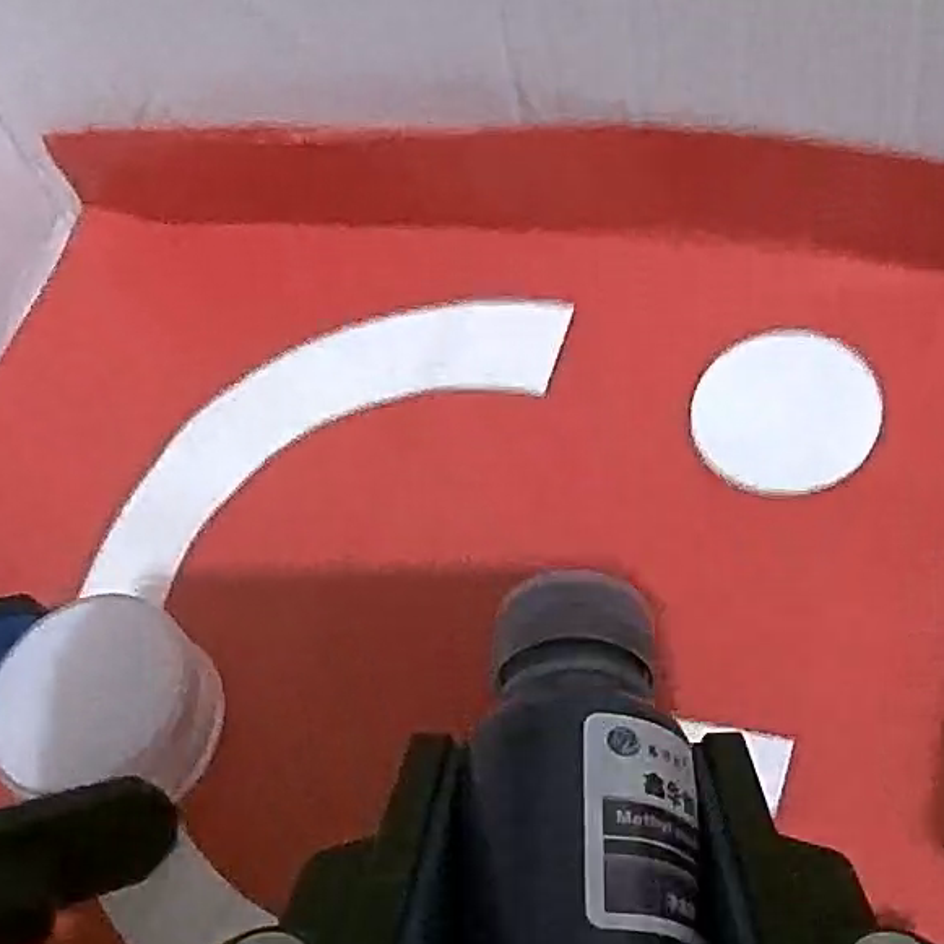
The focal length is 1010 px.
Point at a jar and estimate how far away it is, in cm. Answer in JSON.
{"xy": [103, 694], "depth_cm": 14.0}
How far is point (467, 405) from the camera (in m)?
0.181
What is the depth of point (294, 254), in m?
0.206
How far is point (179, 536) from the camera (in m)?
0.177
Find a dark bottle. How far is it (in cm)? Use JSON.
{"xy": [579, 857], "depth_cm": 9.4}
